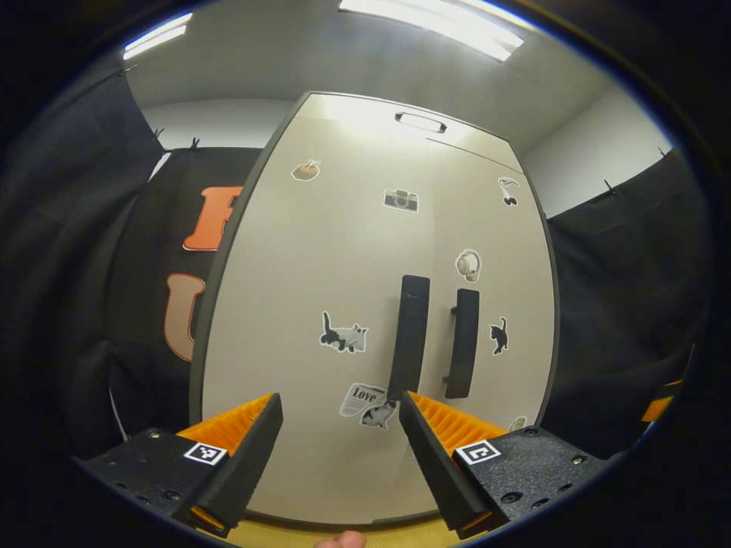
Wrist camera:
**Question:** What's the z-distance of pixel (241,391) from the camera?
**Answer:** 8.3 inches

**Question:** How far off is pixel (291,179) from pixel (496,228)?
**Answer:** 12.6 inches

**Question:** How far into the scene is pixel (516,163), counting from the camera?
**Answer:** 17.1 inches

**Question:** Camera distance of pixel (496,228)?
**Answer:** 13.5 inches

**Question:** What is the true 3D distance from pixel (516,163) to pixel (282,323)?
**Answer:** 23.8 inches

**Question:** Need depth of pixel (324,298) from the camera.
**Answer:** 10.3 inches

**Question:** What is the direct line distance between pixel (241,391) and pixel (324,298)?
**Answer:** 6.0 inches

